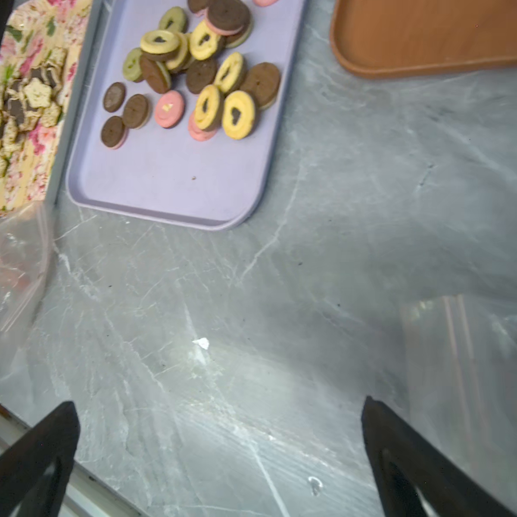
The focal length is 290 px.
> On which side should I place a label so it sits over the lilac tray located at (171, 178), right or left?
left
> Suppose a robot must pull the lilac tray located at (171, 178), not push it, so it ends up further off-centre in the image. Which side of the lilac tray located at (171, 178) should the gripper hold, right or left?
left
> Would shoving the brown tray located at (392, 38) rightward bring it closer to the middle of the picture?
no
